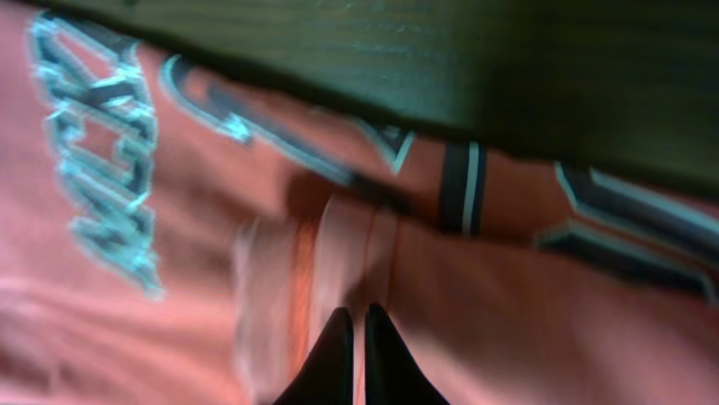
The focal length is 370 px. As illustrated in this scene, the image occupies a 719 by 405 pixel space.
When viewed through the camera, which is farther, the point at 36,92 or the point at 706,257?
the point at 36,92

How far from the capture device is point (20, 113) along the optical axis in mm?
137

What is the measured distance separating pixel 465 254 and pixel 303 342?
52 mm

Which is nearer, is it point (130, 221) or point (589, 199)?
point (589, 199)

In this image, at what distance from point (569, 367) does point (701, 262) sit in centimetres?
4.2

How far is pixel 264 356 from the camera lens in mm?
112

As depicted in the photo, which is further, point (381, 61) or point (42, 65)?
point (42, 65)

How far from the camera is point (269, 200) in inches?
4.67

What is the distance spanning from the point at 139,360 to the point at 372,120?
149 millimetres

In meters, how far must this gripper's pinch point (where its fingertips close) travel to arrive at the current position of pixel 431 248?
0.030

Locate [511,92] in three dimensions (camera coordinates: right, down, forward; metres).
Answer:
(0.040, -0.028, 0.094)

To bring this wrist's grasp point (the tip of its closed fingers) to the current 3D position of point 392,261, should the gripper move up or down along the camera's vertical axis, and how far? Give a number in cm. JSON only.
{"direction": "up", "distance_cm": 1.9}

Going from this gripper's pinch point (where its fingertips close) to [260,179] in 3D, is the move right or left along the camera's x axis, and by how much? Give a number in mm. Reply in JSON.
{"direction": "left", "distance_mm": 31}

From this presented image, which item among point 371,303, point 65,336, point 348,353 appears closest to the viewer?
point 348,353

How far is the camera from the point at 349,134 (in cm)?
10.5

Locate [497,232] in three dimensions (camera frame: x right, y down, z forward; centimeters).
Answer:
(3.8, 0.8, 9.8)

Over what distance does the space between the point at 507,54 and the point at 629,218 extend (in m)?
0.051

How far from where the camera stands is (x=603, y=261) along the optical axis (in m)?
0.094

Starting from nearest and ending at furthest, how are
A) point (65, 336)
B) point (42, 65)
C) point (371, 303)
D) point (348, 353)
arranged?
point (348, 353) < point (371, 303) < point (42, 65) < point (65, 336)

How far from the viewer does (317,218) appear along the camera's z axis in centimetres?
10.7

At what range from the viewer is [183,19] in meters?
0.118

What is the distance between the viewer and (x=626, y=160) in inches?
3.57

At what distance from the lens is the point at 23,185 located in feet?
0.471

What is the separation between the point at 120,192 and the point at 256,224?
5.9cm

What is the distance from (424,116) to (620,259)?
0.208 ft

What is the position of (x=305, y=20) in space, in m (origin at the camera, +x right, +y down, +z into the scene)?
(-0.015, -0.052, 0.105)

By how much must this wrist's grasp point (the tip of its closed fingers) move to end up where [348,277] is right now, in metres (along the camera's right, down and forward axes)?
(-0.002, -0.014, 0.003)
